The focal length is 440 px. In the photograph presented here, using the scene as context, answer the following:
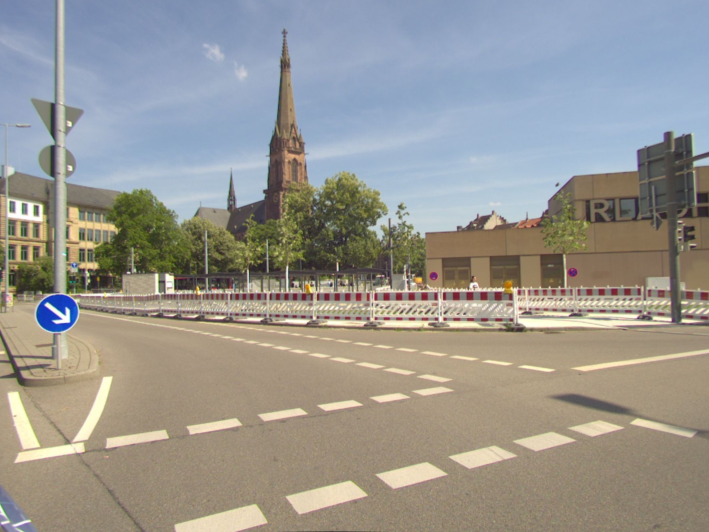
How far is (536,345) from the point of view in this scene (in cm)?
934

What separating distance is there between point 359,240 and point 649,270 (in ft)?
173

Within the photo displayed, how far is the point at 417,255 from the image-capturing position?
22.9m

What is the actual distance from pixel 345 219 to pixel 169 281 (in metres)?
37.9

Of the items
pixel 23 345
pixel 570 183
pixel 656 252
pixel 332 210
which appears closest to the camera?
pixel 23 345

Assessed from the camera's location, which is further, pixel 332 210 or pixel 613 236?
pixel 332 210

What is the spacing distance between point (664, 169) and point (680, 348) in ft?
31.5

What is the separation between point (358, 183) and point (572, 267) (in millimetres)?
52478

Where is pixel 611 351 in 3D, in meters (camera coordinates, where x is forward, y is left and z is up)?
(8.36, -4.73, -1.54)

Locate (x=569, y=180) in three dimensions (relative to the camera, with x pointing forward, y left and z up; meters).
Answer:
(28.82, -13.73, 5.31)

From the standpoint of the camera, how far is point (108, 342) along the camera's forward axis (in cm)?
1054

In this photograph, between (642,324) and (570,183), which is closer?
(642,324)

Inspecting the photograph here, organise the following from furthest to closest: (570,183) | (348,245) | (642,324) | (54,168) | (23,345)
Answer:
(348,245)
(570,183)
(642,324)
(23,345)
(54,168)

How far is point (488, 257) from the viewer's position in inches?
1132

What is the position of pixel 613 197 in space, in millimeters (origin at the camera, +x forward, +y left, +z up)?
(27303, -15563, 4003)

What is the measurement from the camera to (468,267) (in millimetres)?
29378

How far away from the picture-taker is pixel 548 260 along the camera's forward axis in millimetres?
28202

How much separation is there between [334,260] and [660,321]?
2391 inches

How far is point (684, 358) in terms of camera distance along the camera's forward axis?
7667 millimetres

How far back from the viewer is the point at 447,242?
96.4ft

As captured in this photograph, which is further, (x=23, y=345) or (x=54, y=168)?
(x=23, y=345)

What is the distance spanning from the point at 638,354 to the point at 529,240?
21205 mm

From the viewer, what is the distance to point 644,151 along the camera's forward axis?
53.4 feet
